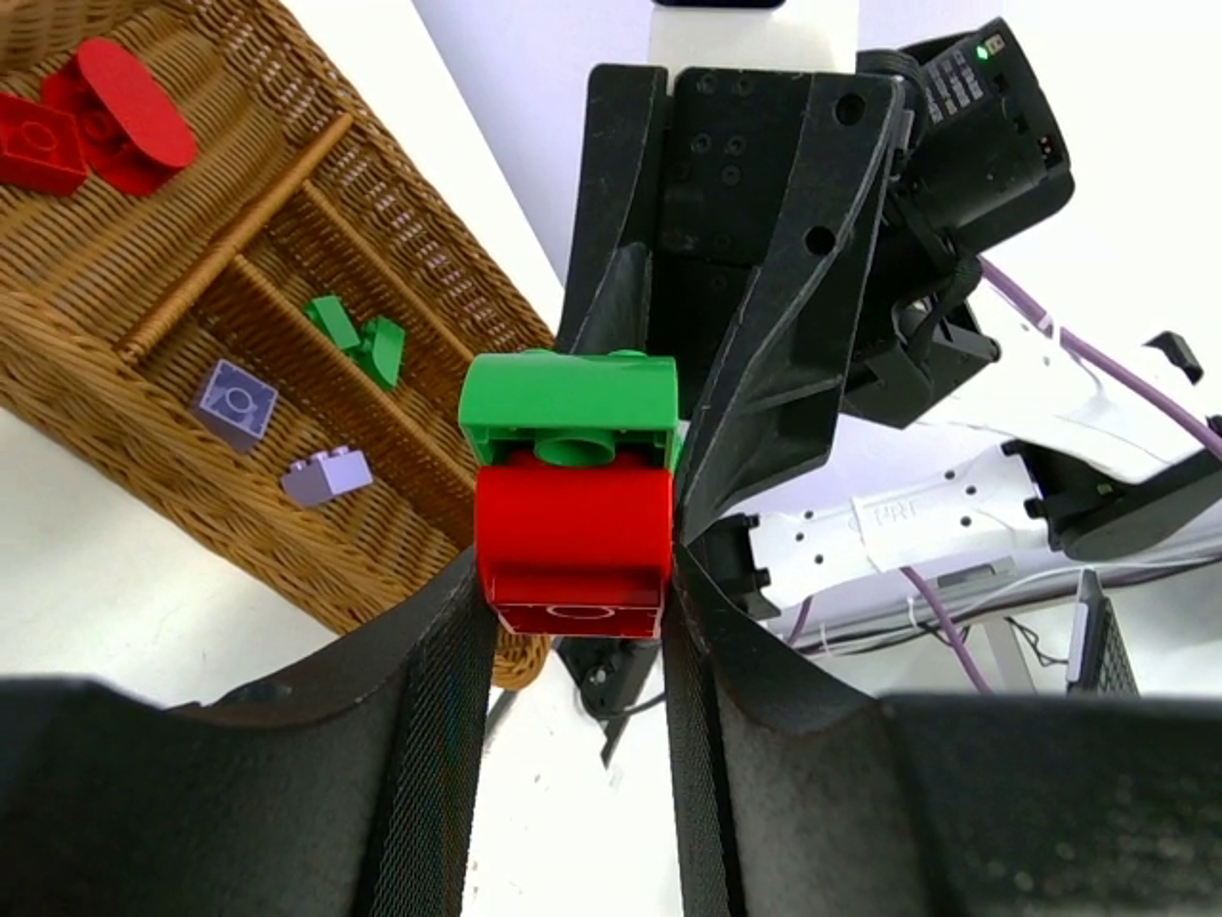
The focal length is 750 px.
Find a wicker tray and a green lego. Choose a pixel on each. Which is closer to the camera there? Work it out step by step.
Wicker tray: pixel (298, 205), depth ≈ 42.4 cm
Green lego: pixel (579, 409), depth ≈ 10.4 cm
Compare the depths: 10.4 < 42.4
Answer: green lego
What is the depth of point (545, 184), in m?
0.80
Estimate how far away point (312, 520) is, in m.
0.34
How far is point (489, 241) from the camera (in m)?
0.70
